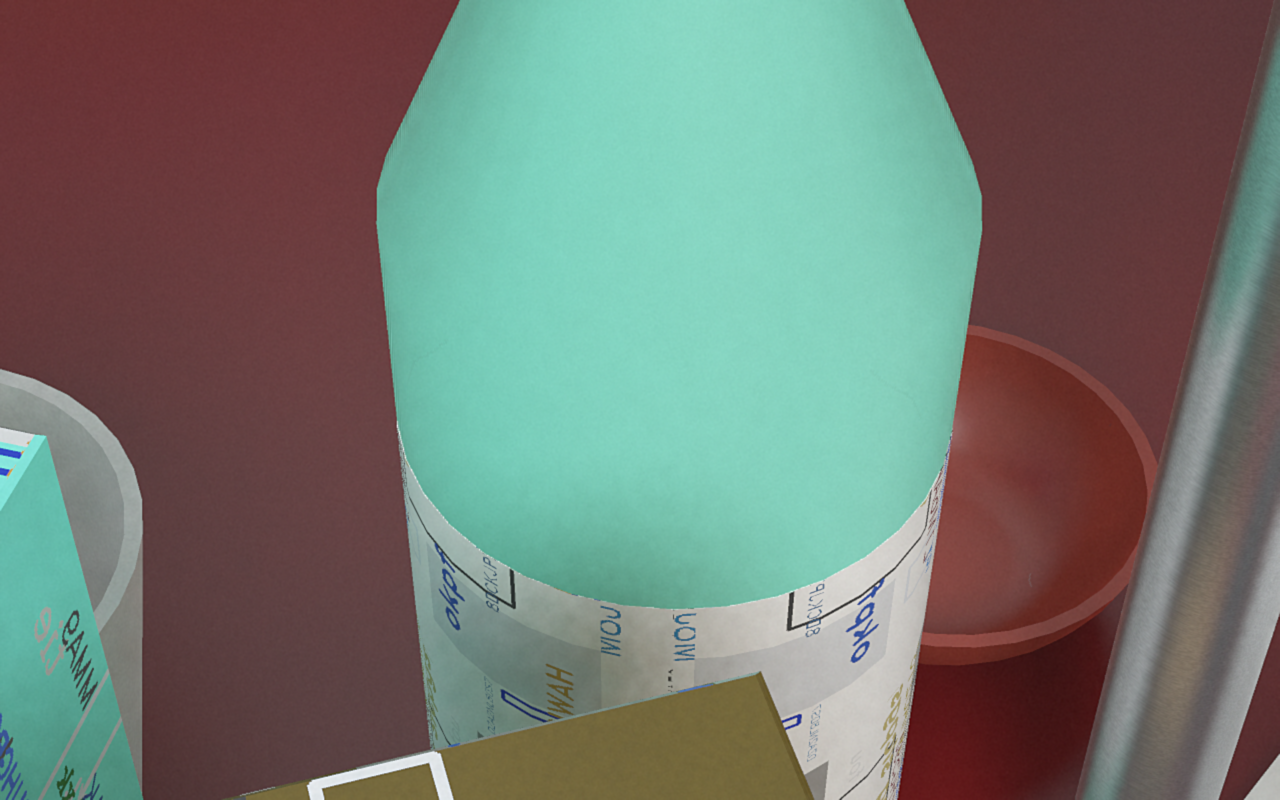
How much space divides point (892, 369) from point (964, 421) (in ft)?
0.771

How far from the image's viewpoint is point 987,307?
542mm

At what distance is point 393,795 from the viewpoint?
0.587 feet

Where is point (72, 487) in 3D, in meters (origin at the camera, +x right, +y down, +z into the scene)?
(-0.102, 0.016, 0.409)

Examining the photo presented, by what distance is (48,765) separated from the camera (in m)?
0.260

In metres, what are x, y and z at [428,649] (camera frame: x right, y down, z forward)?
(-0.031, 0.036, 0.330)

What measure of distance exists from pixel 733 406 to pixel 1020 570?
233 millimetres

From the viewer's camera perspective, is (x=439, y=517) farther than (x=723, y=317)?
Yes

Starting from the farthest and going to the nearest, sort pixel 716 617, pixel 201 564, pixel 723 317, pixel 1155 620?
pixel 201 564
pixel 1155 620
pixel 716 617
pixel 723 317

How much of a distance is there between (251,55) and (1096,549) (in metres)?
0.270

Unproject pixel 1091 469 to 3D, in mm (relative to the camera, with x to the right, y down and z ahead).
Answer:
(96, 15, 483)

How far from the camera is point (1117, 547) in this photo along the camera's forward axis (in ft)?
1.525

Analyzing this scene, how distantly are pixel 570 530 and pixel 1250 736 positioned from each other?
0.226 m

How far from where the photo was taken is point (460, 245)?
26.4cm

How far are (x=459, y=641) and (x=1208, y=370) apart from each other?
0.106 meters

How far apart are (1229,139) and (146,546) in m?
0.292

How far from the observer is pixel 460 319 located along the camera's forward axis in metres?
0.266

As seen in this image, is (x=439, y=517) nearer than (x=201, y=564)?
Yes

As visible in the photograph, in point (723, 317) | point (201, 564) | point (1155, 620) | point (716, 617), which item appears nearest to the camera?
point (723, 317)

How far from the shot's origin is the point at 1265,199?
0.864ft

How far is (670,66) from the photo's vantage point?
9.64 inches

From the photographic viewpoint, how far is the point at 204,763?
1.477 feet
